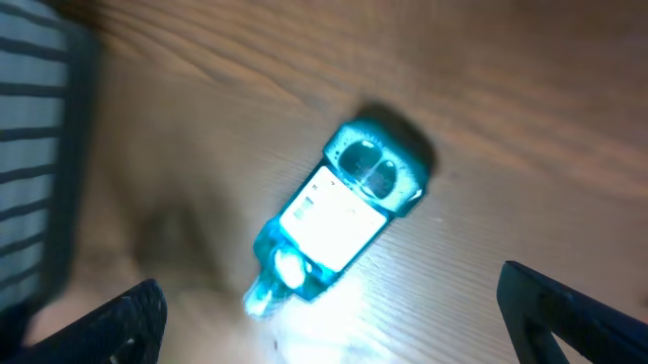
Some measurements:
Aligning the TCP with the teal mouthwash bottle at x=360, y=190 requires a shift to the right.
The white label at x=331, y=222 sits 5.2 inches from the gripper's fingertips.
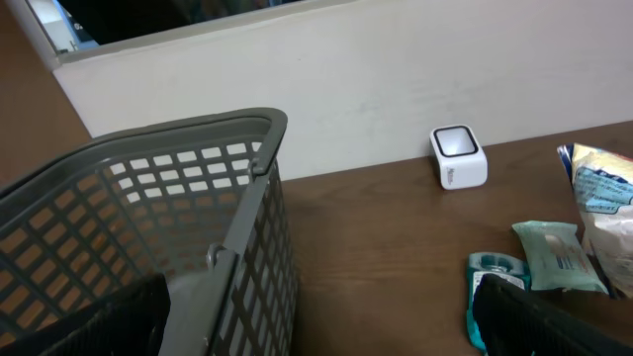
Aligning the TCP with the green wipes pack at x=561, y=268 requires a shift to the right.
